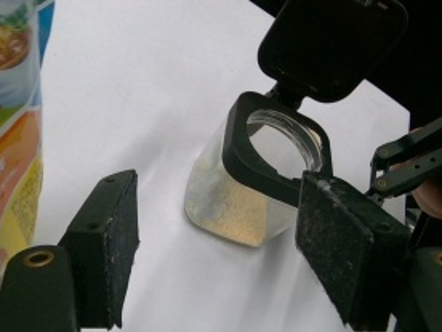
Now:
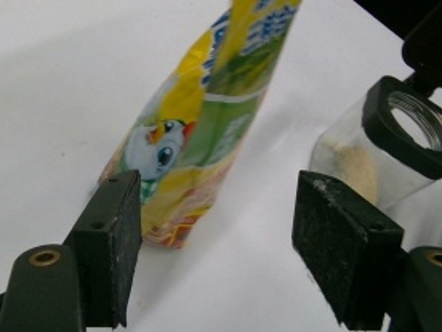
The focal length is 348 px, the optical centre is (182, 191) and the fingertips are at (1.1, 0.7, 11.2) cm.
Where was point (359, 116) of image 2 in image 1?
[221, 144]
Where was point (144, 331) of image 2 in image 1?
out of view
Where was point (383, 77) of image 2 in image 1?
[242, 94]
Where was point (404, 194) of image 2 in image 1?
[280, 231]
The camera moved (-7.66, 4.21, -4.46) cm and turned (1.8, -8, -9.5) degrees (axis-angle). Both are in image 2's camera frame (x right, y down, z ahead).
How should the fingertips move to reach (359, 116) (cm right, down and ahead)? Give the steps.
Same point in image 1: (221, 144)
Lens distortion: small
Corrected for the turn = (221, 144) rotated by (-1.8, 8, 9.5) degrees = (277, 165)
Disparity in x = 277 - 359 = -82 px
Pixels from centre = 277 - 182 = 95 px
Depth = (focal length × move right - pixels from centre × move ahead) / disparity = (348 × (-7.66) - 95 × (-4.46)) / (-82) = (-2665.68 - (-423.7)) / (-82) = -2241.98 / (-82) = 27.3 cm
Right of the camera ≈ 14.0 cm
Down from the camera ≈ -6.0 cm
Offset = (right, down, depth) - fingertips = (14.0, -6.0, 27.3) - (1.1, 0.7, 11.2) = (12.9, -6.7, 16.1) cm
If I closed now, would that point be between the fingertips? no
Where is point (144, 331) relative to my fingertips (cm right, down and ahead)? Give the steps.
Same point in image 1: out of view, so can't triangulate
Depth ≈ 19.9 cm
Right of the camera = (x - centre x) × depth / focal length = (144 - 182) × 19.9 / 348 = -2.2 cm
Down from the camera = (y - centre y) × depth / focal length = (331 - 191) × 19.9 / 348 = 8.0 cm
Offset = (right, down, depth) - fingertips = (-2.2, 8.0, 19.9) - (1.1, 0.7, 11.2) = (-3.3, 7.3, 8.7) cm
If I closed now, would that point be between the fingertips? no
